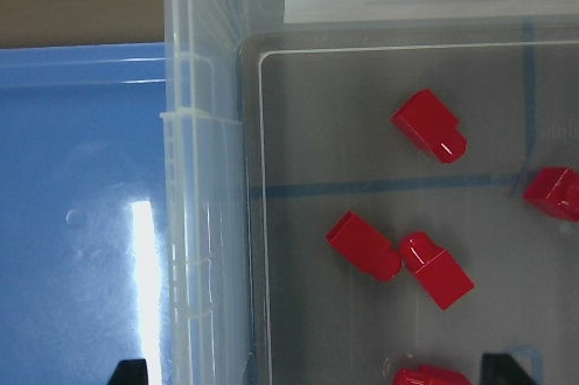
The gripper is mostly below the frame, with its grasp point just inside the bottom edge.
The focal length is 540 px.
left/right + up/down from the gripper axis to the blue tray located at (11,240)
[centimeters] Move the gripper 22.0 centimeters to the left and 2.5 centimeters down.
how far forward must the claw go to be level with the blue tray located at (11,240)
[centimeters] Close to 27.1 centimeters.
